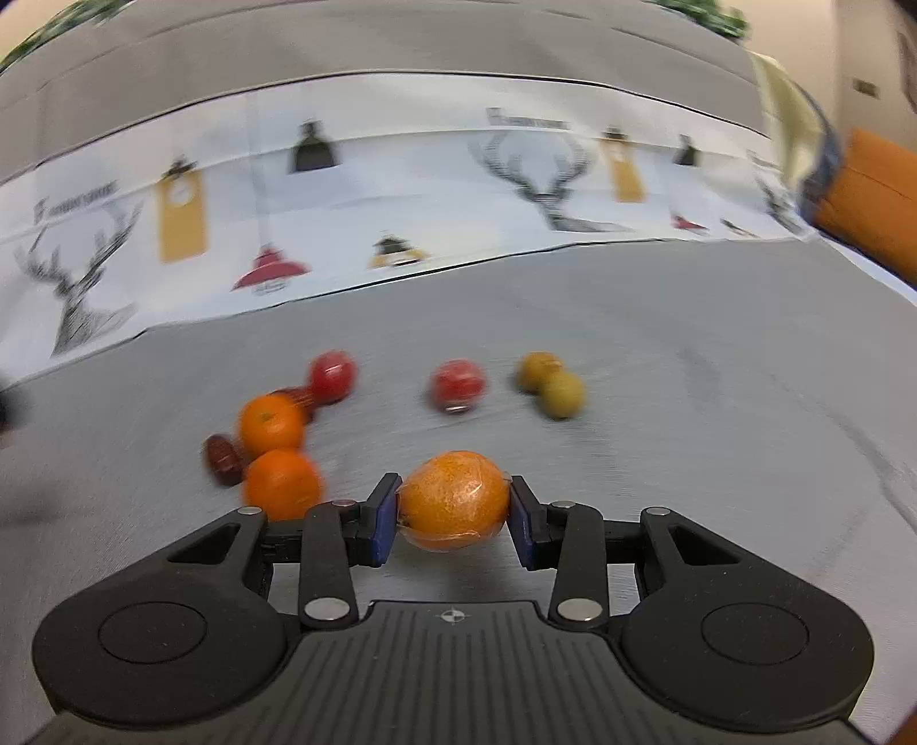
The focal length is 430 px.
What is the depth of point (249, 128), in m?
0.400
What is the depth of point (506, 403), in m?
0.253
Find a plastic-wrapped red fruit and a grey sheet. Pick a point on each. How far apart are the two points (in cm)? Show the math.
Plastic-wrapped red fruit: at (457, 384), depth ≈ 23.9 cm
Grey sheet: at (749, 376), depth ≈ 26.7 cm
Gap across the image ≈ 22.0 cm
Depth gap = 26.7 - 23.9 = 2.8 cm
Straight-line distance = √(gap across the image² + depth gap²) = √(22.0² + 2.8²) = 22.2 cm
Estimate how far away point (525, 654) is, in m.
0.048
